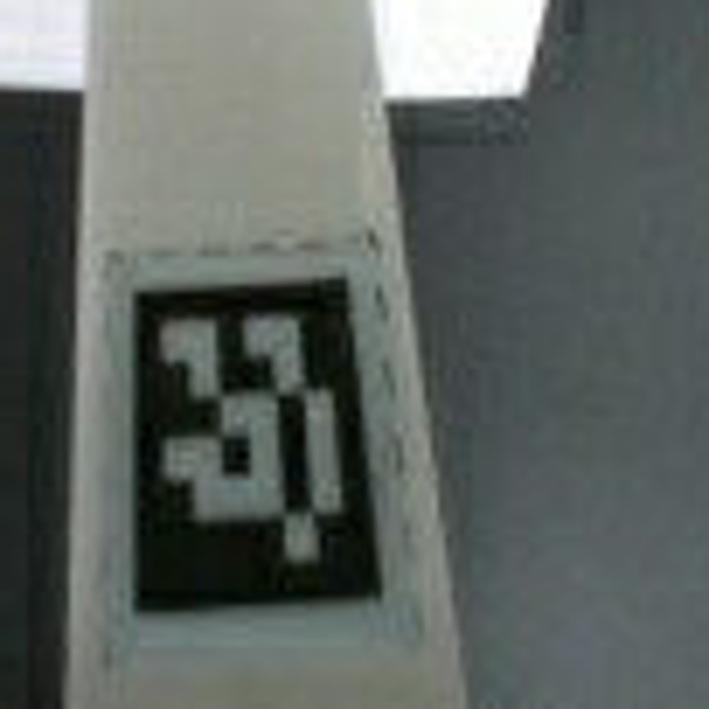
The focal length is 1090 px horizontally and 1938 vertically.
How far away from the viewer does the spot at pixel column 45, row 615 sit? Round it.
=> The spot at pixel column 45, row 615 sits about 33 centimeters away.
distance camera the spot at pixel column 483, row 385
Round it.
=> Close to 31 centimeters.
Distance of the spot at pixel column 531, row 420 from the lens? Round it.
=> It's about 32 centimeters away.
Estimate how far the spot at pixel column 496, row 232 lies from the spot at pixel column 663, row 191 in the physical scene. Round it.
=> The distance is about 4 centimeters.
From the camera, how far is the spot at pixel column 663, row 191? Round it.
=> That's 29 centimeters.
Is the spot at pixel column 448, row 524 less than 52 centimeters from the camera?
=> Yes
